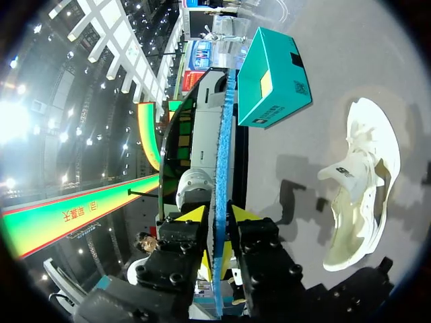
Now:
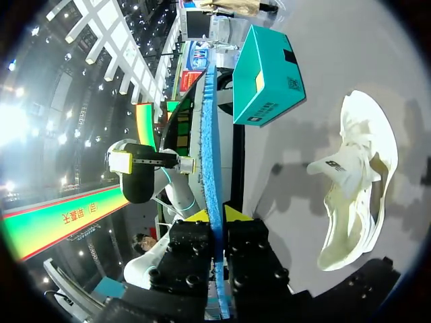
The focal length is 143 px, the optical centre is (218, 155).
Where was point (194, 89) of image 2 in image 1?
[196, 89]
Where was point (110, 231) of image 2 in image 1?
[110, 229]
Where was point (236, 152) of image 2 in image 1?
[238, 153]
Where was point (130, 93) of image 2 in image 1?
[132, 92]
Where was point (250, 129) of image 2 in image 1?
[254, 131]
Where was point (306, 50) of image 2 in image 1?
[312, 54]
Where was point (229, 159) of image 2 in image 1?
[231, 159]
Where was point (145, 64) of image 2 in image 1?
[148, 64]
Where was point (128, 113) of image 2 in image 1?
[130, 112]
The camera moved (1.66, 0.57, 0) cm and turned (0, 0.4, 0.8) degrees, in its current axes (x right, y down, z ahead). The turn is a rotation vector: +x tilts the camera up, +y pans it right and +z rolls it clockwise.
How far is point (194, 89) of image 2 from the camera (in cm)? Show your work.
In image 1: (196, 89)
Lens distortion: too large to triangulate
Depth by eye ~ 260.3 cm
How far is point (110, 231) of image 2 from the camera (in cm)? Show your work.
In image 1: (110, 229)
Lens distortion: too large to triangulate
Depth by eye ~ 412.4 cm
